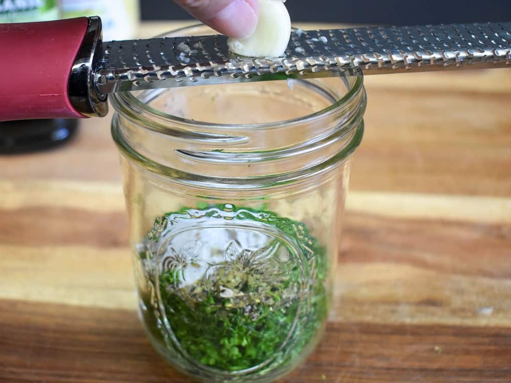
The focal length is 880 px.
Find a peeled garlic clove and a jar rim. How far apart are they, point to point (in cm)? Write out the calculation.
Peeled garlic clove: at (266, 30), depth ≈ 27.9 cm
Jar rim: at (240, 135), depth ≈ 28.2 cm
Difference across the image ≈ 3.4 cm
Depth difference = 28.2 − 27.9 = 0.3 cm
Total distance = √(difference across the image² + depth difference²) = √(3.4² + 0.3²) = 3.4 cm
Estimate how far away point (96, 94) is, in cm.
27.4
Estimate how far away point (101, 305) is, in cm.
37.6
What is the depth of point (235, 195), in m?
0.30
